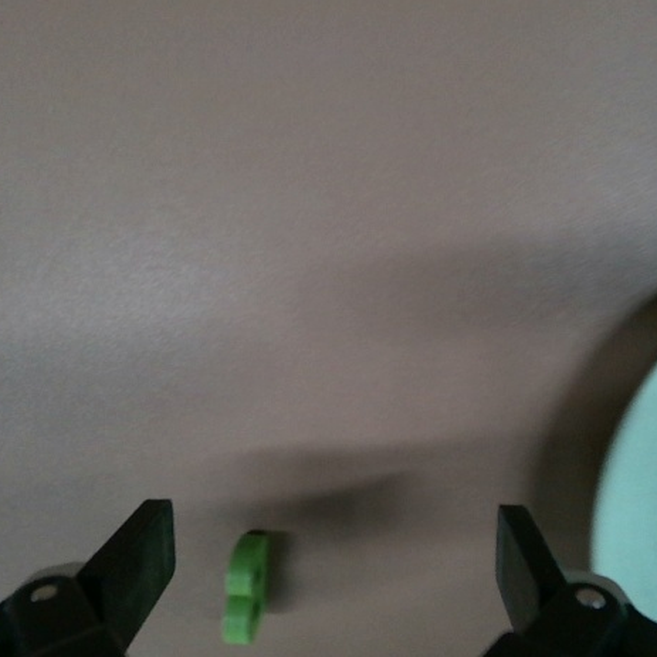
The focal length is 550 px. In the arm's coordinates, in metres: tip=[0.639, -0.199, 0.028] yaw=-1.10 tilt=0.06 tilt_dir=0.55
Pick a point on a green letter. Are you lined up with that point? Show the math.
Green letter: at (247, 588)
Going straight down, the gripper lands at: (343, 490)
Error right in the picture ≈ -0.031 m
Error up in the picture ≈ -0.027 m
Picture right, in the arm's axes = (cos(yaw), sin(yaw)) = (cos(-1.10), sin(-1.10)) = (0.454, -0.891)
Picture up, in the arm's axes = (-sin(yaw), cos(yaw)) = (0.891, 0.454)
Move = error right × picture right + error up × picture up = -0.031 × (0.454, -0.891) + (-0.027) × (0.891, 0.454) = (-0.038, 0.015) m
Goal = tip + move = (0.639, -0.199) + (-0.038, 0.015) = (0.601, -0.184) m
Length of the move = √((-0.038)² + 0.015²) = 0.041 m
Lined up (within 0.02 m)? 0.041 ≥ 0.02, so no
